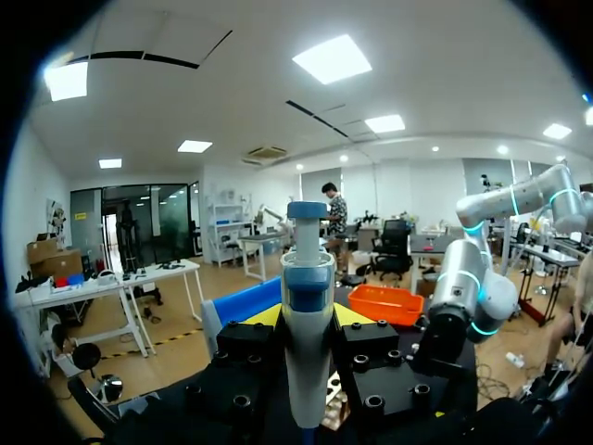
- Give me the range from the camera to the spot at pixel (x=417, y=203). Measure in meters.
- approx. 4.56 m
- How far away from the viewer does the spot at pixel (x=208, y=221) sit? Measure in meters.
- approx. 4.46 m
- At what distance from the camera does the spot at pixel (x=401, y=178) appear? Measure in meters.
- approx. 4.71 m
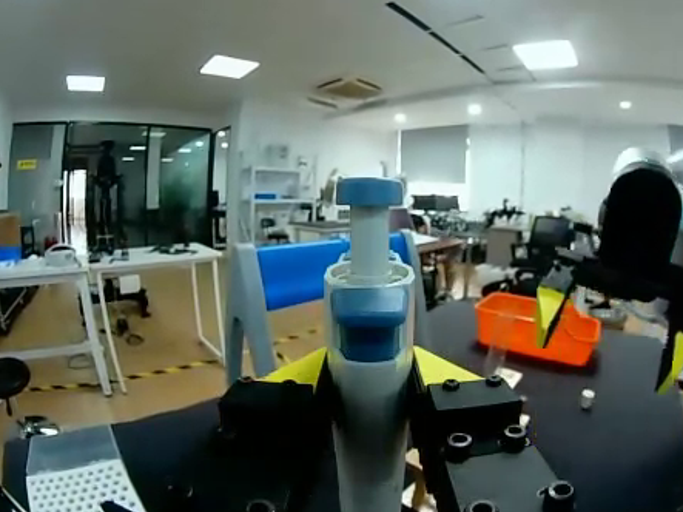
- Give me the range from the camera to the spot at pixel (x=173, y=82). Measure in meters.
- approx. 3.60 m
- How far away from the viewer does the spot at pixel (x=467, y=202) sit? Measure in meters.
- approx. 5.41 m
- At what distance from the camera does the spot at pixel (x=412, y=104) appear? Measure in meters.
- approx. 4.38 m
